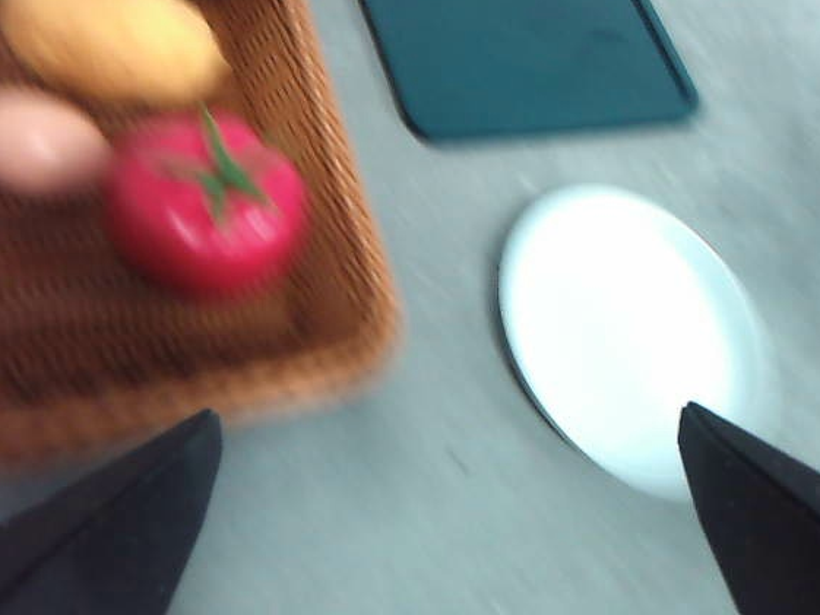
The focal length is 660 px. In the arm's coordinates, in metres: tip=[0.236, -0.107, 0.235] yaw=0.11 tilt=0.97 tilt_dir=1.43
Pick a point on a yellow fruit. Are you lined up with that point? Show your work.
Yellow fruit: pixel (92, 22)
Going straight down, the gripper lands at: (293, 578)
Error right in the picture ≈ -0.127 m
Error up in the picture ≈ 0.213 m
Picture right, in the arm's axes = (cos(yaw), sin(yaw)) = (cos(0.11), sin(0.11)) = (0.994, 0.110)
Picture up, in the arm's axes = (-sin(yaw), cos(yaw)) = (-0.110, 0.994)
Move = error right × picture right + error up × picture up = -0.127 × (0.994, 0.110) + 0.213 × (-0.110, 0.994) = (-0.150, 0.198) m
Target = tip + move = (0.236, -0.107) + (-0.150, 0.198) = (0.086, 0.091) m
Length of the move = √((-0.150)² + 0.198²) = 0.248 m
Lined up (within 0.02 m)? 0.248 ≥ 0.02, so no
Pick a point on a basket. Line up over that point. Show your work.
Basket: pixel (92, 360)
Going straight down, the gripper lands at: (293, 578)
Error right in the picture ≈ -0.101 m
Error up in the picture ≈ 0.083 m
Picture right, in the arm's axes = (cos(yaw), sin(yaw)) = (cos(0.11), sin(0.11)) = (0.994, 0.110)
Picture up, in the arm's axes = (-sin(yaw), cos(yaw)) = (-0.110, 0.994)
Move = error right × picture right + error up × picture up = -0.101 × (0.994, 0.110) + 0.083 × (-0.110, 0.994) = (-0.110, 0.071) m
Target = tip + move = (0.236, -0.107) + (-0.110, 0.071) = (0.126, -0.036) m
Length of the move = √((-0.110)² + 0.071²) = 0.131 m
Lined up before moving (within 0.02 m)? 0.131 ≥ 0.02, so no
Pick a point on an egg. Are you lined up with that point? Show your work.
Egg: pixel (40, 146)
Going straight down, the gripper lands at: (293, 578)
Error right in the picture ≈ -0.135 m
Error up in the picture ≈ 0.158 m
Picture right, in the arm's axes = (cos(yaw), sin(yaw)) = (cos(0.11), sin(0.11)) = (0.994, 0.110)
Picture up, in the arm's axes = (-sin(yaw), cos(yaw)) = (-0.110, 0.994)
Move = error right × picture right + error up × picture up = -0.135 × (0.994, 0.110) + 0.158 × (-0.110, 0.994) = (-0.152, 0.142) m
Target = tip + move = (0.236, -0.107) + (-0.152, 0.142) = (0.084, 0.035) m
Length of the move = √((-0.152)² + 0.142²) = 0.208 m
Lined up (within 0.02 m)? 0.208 ≥ 0.02, so no
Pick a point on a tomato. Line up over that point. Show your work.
Tomato: pixel (205, 205)
Going straight down, the gripper lands at: (293, 578)
Error right in the picture ≈ -0.063 m
Error up in the picture ≈ 0.124 m
Picture right, in the arm's axes = (cos(yaw), sin(yaw)) = (cos(0.11), sin(0.11)) = (0.994, 0.110)
Picture up, in the arm's axes = (-sin(yaw), cos(yaw)) = (-0.110, 0.994)
Move = error right × picture right + error up × picture up = -0.063 × (0.994, 0.110) + 0.124 × (-0.110, 0.994) = (-0.076, 0.116) m
Target = tip + move = (0.236, -0.107) + (-0.076, 0.116) = (0.160, 0.009) m
Length of the move = √((-0.076)² + 0.116²) = 0.139 m
Lined up before moving (within 0.02 m)? 0.139 ≥ 0.02, so no
